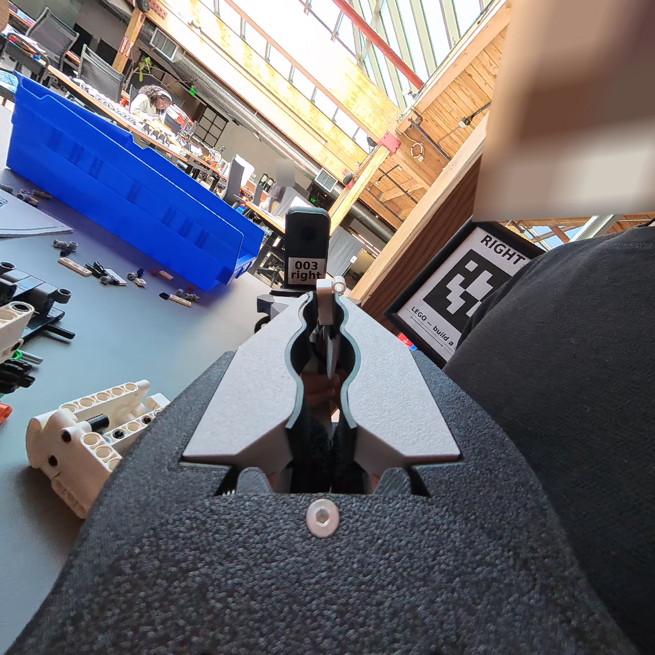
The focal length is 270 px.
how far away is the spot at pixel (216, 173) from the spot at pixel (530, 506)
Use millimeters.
5094 mm.
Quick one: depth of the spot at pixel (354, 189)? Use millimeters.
4976 mm.
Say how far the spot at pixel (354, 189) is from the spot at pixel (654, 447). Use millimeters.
5465 mm.
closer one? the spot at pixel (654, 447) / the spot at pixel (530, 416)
The spot at pixel (654, 447).
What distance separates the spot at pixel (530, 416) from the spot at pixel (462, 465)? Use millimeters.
207 mm.
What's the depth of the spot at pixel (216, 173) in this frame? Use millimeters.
4204 mm.
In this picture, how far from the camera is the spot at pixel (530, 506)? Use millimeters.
55 mm.
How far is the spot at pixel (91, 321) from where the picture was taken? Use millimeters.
218 mm.
